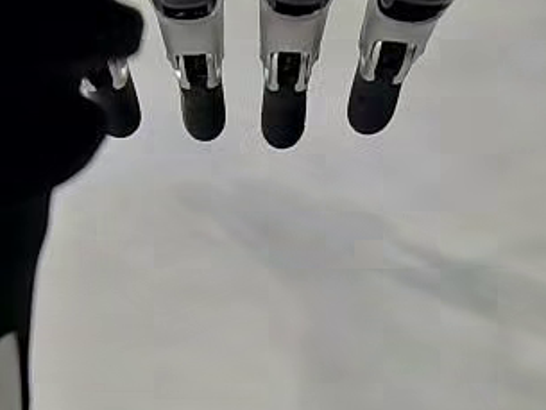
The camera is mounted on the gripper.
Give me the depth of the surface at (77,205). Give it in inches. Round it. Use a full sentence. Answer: The surface at (77,205) appears at a camera distance of 8 inches.
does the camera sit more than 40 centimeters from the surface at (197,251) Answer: nope
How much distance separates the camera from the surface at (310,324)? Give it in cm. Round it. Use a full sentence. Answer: The surface at (310,324) is at a depth of 24 centimeters.
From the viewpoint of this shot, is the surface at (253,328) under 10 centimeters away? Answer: nope
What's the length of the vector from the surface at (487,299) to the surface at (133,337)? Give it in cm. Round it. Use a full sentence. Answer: The surface at (133,337) lies at a distance from the surface at (487,299) of about 18 centimeters.
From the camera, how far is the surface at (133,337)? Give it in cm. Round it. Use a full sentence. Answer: The surface at (133,337) has a depth from the camera of 20 centimeters.
